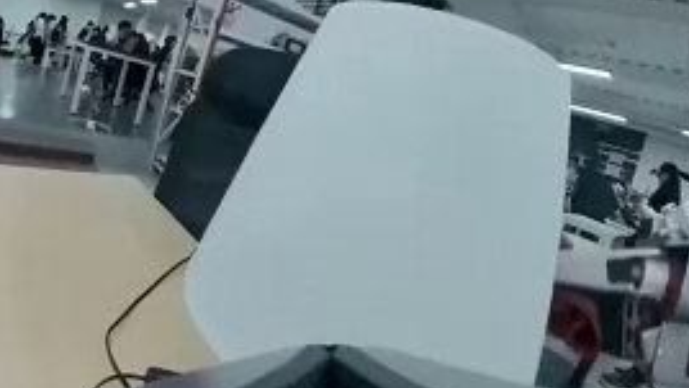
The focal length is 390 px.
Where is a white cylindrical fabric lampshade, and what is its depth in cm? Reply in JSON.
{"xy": [392, 204], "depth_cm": 16.0}
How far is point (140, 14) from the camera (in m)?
4.288
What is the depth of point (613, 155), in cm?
436.5
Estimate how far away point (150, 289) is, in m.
0.506
